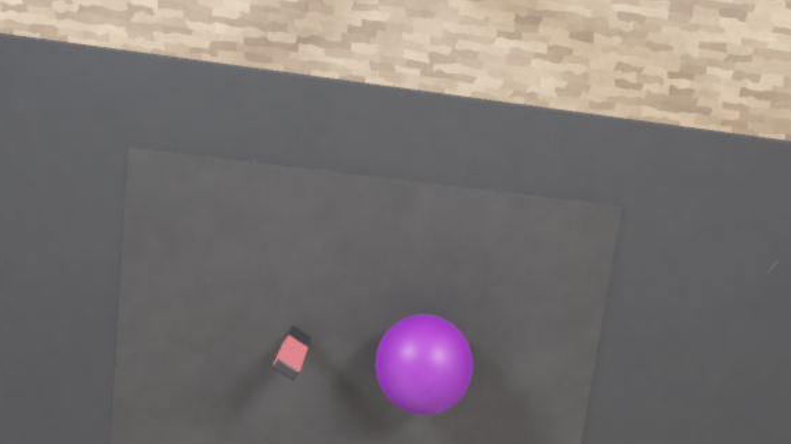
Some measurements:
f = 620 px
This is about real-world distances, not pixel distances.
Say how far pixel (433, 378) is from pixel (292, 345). Approximately 9 cm
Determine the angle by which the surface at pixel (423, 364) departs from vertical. Approximately 67°
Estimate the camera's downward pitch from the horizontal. Approximately 80°
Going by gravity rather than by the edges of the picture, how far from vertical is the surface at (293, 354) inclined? Approximately 0°
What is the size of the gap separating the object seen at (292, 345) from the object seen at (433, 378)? Approximately 4 cm
